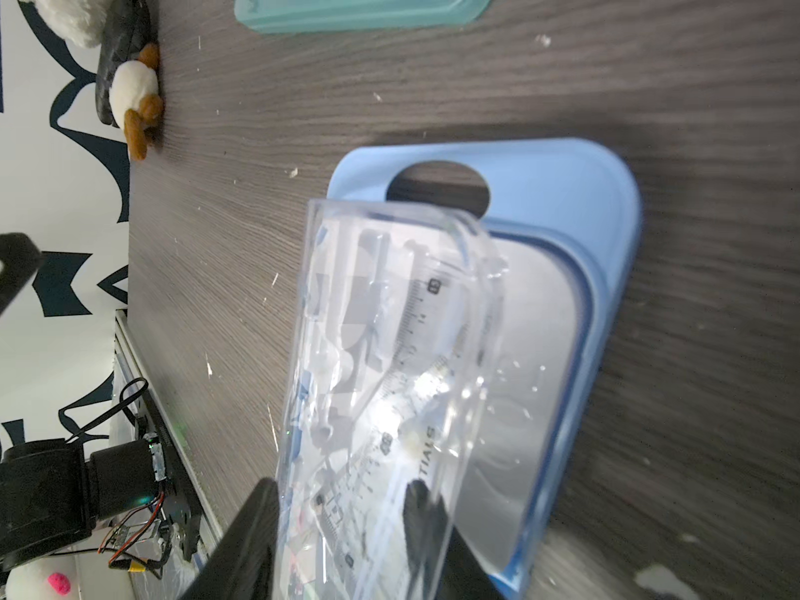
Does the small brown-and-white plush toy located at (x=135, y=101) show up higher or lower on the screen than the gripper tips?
Higher.

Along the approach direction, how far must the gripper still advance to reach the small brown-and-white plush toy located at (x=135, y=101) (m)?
0.324 m.

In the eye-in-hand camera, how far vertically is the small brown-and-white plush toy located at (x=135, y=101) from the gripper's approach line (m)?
0.106 m up.

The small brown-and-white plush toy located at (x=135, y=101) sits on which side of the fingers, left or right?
Left.

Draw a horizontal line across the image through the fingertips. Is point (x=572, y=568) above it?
No.

